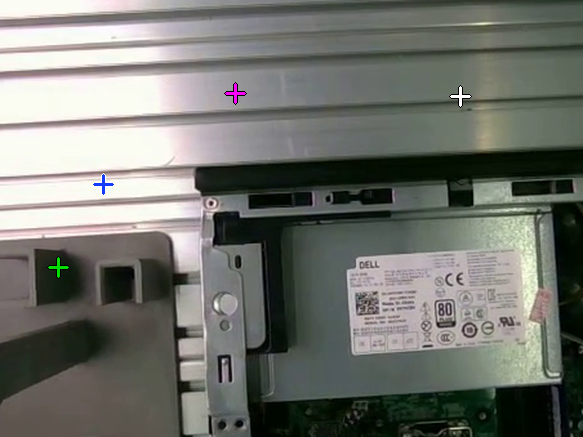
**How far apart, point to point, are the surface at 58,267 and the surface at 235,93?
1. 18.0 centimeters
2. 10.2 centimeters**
1

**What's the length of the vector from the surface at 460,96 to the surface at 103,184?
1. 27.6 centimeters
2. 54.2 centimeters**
1

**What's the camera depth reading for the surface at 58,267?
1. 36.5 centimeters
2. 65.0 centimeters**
1

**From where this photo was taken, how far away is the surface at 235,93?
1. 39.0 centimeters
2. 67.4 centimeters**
1

